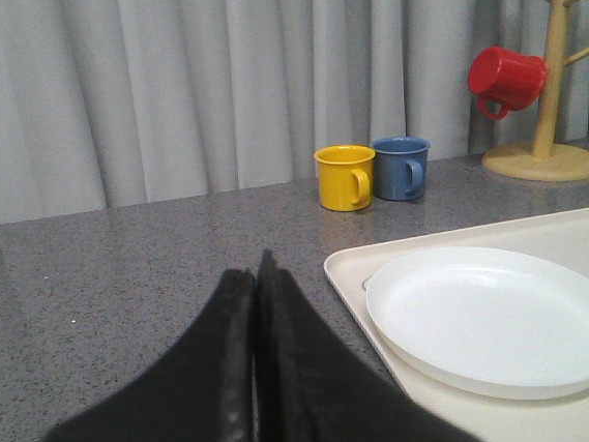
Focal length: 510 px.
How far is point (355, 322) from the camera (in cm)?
43.2
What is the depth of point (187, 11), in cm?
68.7
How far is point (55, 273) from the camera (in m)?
0.562
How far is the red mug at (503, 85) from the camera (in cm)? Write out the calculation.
True size ~ 9.7 cm
Opposite edges: (496, 118), (512, 52)
Size in the image = sqrt((512 - 496)**2 + (118 - 52)**2) = 68 px
Distance = focal length * true size / size in the image = 510 * 9.7 / 68 = 72.8 cm
